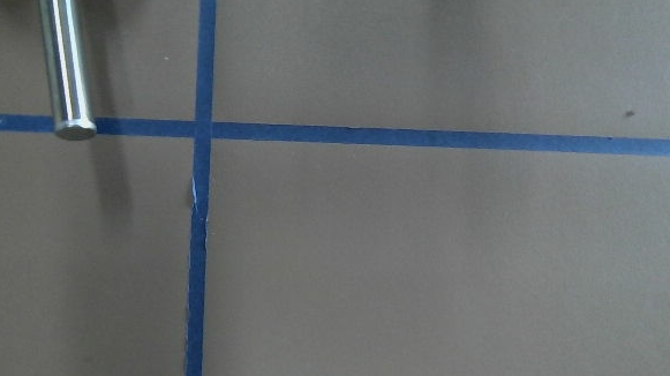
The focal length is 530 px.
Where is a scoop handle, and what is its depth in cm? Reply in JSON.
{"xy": [65, 53], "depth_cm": 26.4}
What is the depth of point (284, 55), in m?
0.324
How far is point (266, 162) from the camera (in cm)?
32.3
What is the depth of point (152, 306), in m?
0.319
